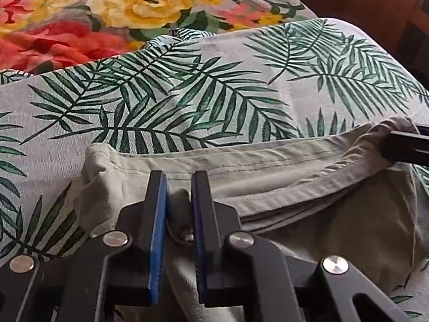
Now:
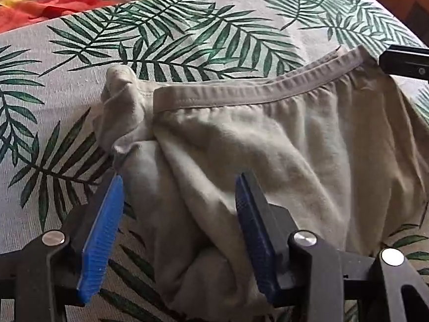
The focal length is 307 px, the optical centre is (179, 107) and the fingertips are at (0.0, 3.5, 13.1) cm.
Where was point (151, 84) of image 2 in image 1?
[132, 159]
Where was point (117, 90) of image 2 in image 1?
[93, 175]
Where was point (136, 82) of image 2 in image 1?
[115, 159]
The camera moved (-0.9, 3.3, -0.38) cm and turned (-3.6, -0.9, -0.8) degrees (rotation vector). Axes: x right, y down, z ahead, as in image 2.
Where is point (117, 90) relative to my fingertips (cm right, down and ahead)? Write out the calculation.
Match in image 1: (93, 175)
Lens distortion: small
Without the rotation = (93, 175) rotated by (3.6, 0.9, 0.8) degrees = (98, 154)
Shift in y = 154 - 90 = 64 px
Pixels from centre = 154 - 107 = 47 px
Depth = (focal length * move down - pixels from centre * move ahead) / shift = (307 * 3.3 - 47 * (-0.38)) / 64 = (1013.1 - (-17.86)) / 64 = 1030.96 / 64 = 16.1 cm
Right of the camera = (x - centre x) * depth / focal length = (117 - 179) * 16.1 / 307 = -3.3 cm
Down from the camera = (y - centre y) * depth / focal length = (90 - 107) * 16.1 / 307 = -0.9 cm
Offset = (right, down, depth) - fingertips = (-3.3, -0.9, 16.1) - (0.0, 3.5, 13.1) = (-3.3, -4.4, 3.0) cm
Between the fingers? no
